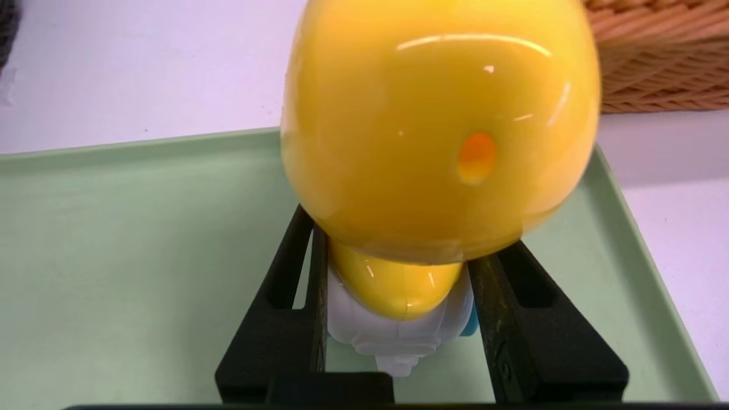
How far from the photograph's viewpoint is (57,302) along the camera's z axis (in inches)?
6.05

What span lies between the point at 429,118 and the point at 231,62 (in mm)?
187

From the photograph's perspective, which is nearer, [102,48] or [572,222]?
[572,222]

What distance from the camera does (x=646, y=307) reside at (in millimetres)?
146

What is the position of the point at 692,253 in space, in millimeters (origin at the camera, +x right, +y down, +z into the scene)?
(146, 20, 161)

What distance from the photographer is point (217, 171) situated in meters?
0.181

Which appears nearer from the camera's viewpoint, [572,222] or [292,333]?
[292,333]

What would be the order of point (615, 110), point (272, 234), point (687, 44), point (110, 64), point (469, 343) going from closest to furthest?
point (687, 44), point (469, 343), point (272, 234), point (615, 110), point (110, 64)

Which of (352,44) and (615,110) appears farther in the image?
(615,110)

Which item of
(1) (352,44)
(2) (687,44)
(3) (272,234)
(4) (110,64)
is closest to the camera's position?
(1) (352,44)

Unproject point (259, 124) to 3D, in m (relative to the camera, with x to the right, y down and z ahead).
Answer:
(-0.056, -0.045, 0.197)

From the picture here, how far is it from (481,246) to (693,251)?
140 millimetres

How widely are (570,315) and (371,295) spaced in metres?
0.056

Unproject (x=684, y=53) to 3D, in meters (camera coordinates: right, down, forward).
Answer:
(0.132, -0.063, 0.149)

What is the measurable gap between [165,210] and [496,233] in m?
0.152

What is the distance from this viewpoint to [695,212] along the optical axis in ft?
0.557

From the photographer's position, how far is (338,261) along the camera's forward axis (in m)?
0.119

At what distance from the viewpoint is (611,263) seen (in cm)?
15.7

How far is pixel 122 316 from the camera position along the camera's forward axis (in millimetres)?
151

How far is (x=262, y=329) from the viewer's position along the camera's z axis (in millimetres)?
83

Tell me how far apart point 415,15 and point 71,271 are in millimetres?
177

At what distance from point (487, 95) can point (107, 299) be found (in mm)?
168

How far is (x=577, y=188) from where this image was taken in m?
0.174
